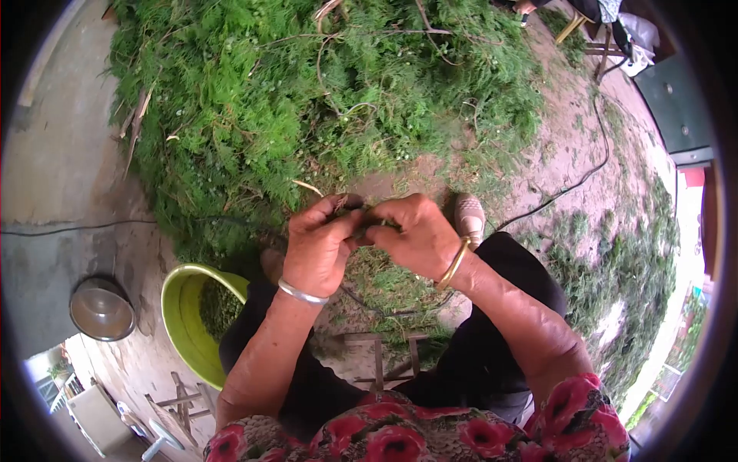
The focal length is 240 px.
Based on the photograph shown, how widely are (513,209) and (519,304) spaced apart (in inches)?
22.98

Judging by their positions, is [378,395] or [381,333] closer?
[378,395]

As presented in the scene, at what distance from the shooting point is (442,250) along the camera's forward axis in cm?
20.1

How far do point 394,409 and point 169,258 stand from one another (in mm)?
983

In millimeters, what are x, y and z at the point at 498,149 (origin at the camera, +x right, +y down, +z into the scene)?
(452, -233, 642)

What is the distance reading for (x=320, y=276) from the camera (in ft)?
0.757

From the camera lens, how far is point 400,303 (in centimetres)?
68.5

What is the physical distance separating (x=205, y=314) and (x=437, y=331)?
2.715ft

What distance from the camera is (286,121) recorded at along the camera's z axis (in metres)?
0.567

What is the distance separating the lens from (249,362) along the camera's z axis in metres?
0.211

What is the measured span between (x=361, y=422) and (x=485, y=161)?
0.728 m

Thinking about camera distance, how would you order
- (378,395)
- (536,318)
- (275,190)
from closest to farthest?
1. (536,318)
2. (378,395)
3. (275,190)

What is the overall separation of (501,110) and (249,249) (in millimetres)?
948

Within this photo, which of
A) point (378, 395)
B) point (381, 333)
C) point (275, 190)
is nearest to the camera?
point (378, 395)

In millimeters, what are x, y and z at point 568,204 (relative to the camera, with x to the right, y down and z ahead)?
(774, -63, 617)

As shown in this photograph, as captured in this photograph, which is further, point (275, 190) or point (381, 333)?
point (381, 333)

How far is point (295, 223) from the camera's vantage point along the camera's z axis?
254 mm

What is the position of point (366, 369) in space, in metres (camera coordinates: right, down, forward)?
(0.024, 0.507, 0.699)

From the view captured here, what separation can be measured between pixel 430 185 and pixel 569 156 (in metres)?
0.618

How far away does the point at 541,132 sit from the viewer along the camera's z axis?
2.061 feet

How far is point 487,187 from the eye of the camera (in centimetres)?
65.2

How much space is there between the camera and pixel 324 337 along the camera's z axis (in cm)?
70.6

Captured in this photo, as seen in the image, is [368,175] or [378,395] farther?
[368,175]
